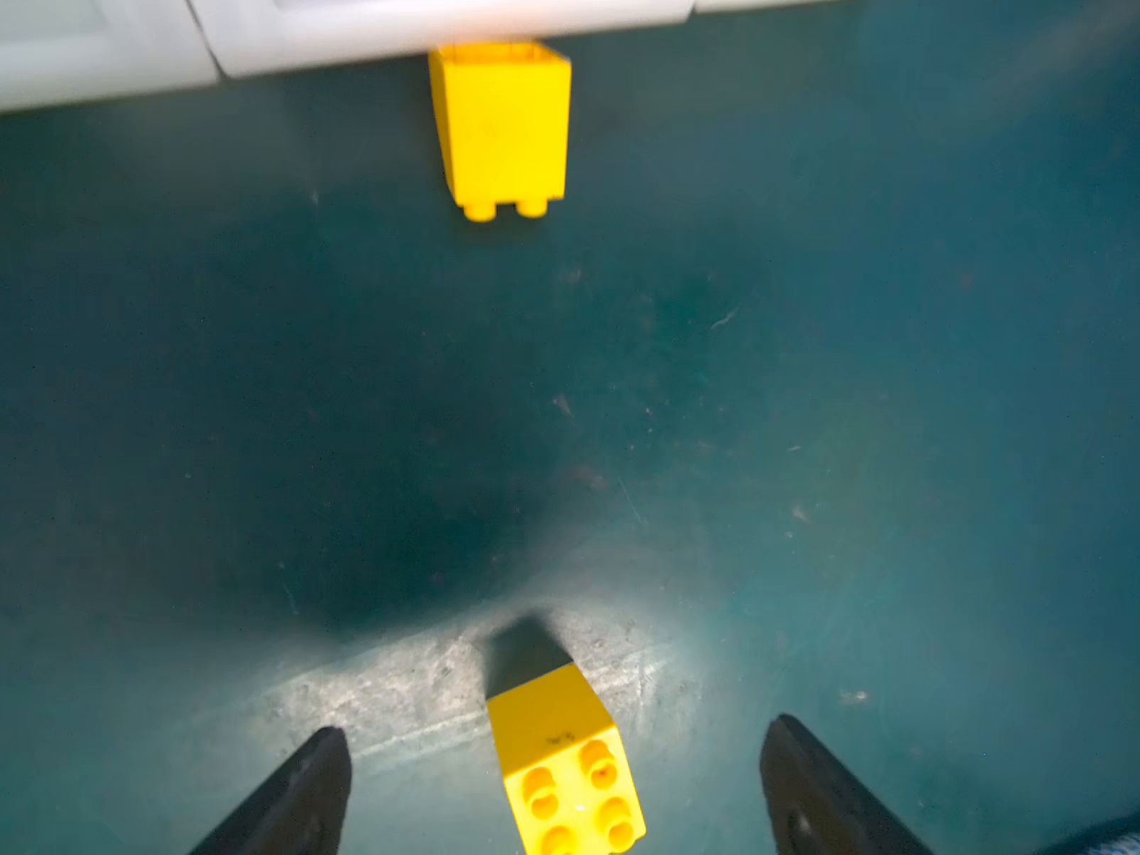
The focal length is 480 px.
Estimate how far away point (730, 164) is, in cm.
16.7
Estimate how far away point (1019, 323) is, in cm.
20.4
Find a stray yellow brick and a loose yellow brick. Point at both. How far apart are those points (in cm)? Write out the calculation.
Stray yellow brick: pixel (503, 125), depth ≈ 12.2 cm
Loose yellow brick: pixel (566, 763), depth ≈ 12.5 cm
Offset across the image ≈ 15.4 cm
Depth offset = 12.5 − 12.2 = 0.3 cm
Distance = √(offset across the image² + depth offset²) = √(15.4² + 0.3²) = 15.4 cm
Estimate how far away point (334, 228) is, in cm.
13.7
